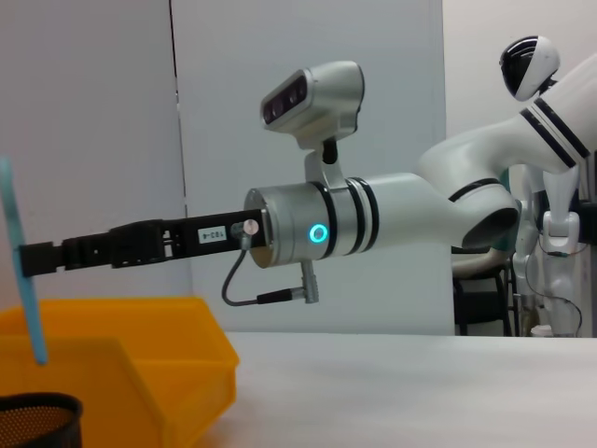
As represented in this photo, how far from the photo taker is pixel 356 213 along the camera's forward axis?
1.496ft

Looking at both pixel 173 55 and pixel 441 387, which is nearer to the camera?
pixel 441 387

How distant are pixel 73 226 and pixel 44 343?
0.830 ft

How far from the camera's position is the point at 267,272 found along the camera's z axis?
863mm

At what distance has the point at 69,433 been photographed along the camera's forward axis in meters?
0.299

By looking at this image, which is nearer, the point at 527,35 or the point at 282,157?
the point at 282,157

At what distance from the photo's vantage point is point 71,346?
0.417m

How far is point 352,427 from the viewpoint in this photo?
1.684 feet

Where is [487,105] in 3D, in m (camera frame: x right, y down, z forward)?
(0.805, -0.496, 2.361)

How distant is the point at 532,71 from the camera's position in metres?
1.961

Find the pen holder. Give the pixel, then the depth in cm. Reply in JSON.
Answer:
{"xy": [38, 419], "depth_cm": 34.4}

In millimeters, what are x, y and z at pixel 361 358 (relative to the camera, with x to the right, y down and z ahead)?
(86, 165, 706)

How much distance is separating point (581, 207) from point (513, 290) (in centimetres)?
54.7

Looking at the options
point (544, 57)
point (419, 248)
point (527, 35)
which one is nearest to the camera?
point (419, 248)

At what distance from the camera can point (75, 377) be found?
0.420m

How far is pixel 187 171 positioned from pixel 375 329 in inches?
14.67

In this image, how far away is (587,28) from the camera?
7.417 feet

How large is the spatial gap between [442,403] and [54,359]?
35.4 cm
